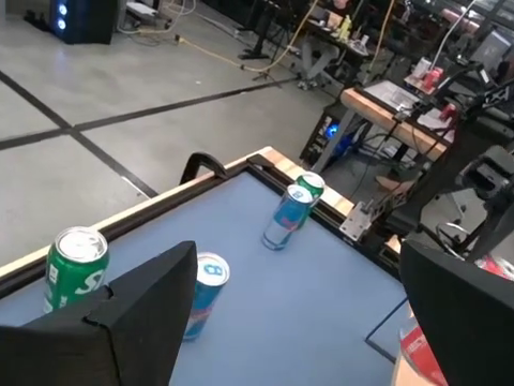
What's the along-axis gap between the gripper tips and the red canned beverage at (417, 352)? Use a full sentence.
In the gripper's forward direction, the gap from the tips to the red canned beverage at (417, 352) measures 15.3cm.
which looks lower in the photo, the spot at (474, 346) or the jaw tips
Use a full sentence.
In the photo, the spot at (474, 346) appears lower than the jaw tips.
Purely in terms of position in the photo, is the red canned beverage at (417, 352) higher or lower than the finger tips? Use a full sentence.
The red canned beverage at (417, 352) is lower in the photo.
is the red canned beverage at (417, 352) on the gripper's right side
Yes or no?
yes
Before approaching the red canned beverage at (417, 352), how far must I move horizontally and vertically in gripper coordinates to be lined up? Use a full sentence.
The in-plane displacement from the gripper axis to the red canned beverage at (417, 352) amounts to 12.8cm to the right and 18.9cm down.
